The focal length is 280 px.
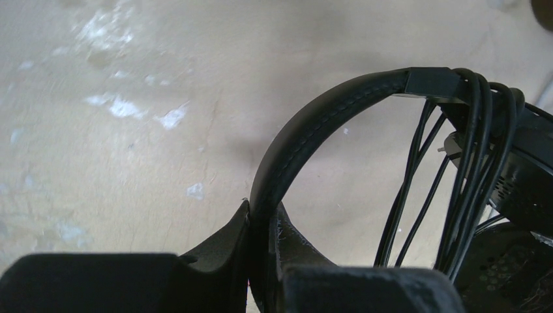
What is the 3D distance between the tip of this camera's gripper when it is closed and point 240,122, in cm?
11.2

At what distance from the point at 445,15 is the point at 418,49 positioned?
0.04 metres

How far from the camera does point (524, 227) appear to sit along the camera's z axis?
0.15 metres

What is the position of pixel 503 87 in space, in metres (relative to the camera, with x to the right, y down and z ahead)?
(0.096, -0.031, 0.119)

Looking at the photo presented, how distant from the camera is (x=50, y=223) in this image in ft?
0.76

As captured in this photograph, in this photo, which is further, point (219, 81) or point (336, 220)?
point (336, 220)

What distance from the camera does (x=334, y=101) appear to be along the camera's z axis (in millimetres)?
110

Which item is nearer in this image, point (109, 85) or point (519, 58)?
point (109, 85)

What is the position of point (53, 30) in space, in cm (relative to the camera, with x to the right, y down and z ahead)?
(-14.9, -8.4, 18.1)

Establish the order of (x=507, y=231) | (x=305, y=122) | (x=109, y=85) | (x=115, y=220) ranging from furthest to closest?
1. (x=115, y=220)
2. (x=109, y=85)
3. (x=507, y=231)
4. (x=305, y=122)

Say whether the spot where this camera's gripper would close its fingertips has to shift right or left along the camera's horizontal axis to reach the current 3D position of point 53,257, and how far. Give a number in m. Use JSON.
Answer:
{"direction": "left", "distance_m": 0.020}

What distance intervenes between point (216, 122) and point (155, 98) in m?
0.05

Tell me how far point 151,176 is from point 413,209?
0.30 m

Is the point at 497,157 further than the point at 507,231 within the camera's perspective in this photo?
No

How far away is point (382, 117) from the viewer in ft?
0.91

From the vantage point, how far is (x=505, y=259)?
164 millimetres

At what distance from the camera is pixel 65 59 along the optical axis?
0.19 m

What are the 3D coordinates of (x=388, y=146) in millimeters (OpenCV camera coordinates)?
(113, -13, 294)

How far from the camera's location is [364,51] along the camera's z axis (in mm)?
245

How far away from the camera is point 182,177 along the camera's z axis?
24.6 cm

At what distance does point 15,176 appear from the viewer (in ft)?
0.69

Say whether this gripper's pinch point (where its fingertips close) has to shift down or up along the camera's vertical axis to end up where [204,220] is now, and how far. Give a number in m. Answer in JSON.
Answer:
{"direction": "down", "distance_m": 0.034}

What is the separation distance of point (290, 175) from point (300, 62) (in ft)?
0.49

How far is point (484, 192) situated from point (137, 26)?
22.6 cm

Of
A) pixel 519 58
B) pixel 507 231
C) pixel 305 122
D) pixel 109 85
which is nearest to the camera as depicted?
pixel 305 122

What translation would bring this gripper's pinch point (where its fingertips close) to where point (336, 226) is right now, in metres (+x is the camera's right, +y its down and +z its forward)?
(0.072, 0.052, 0.173)

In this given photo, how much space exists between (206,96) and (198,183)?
0.08 m
